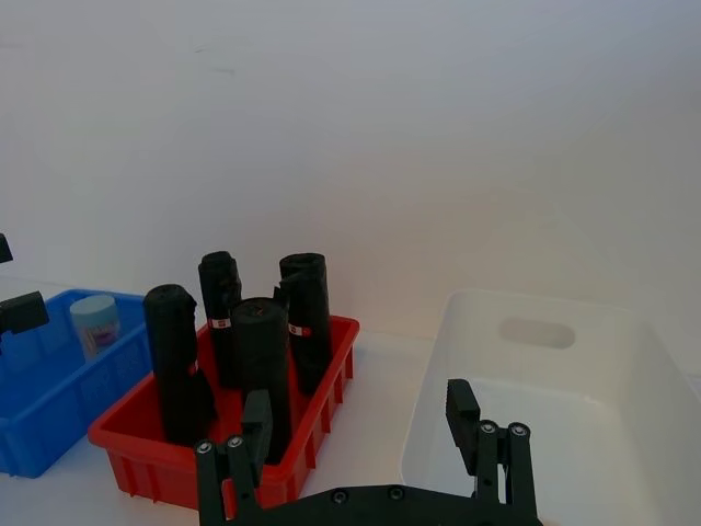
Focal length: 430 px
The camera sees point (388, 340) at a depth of 0.600 meters.
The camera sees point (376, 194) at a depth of 0.545 meters.
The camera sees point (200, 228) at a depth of 0.644 meters.
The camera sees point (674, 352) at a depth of 0.510 meters.
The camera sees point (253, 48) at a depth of 0.523 meters.
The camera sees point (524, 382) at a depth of 0.487 meters.
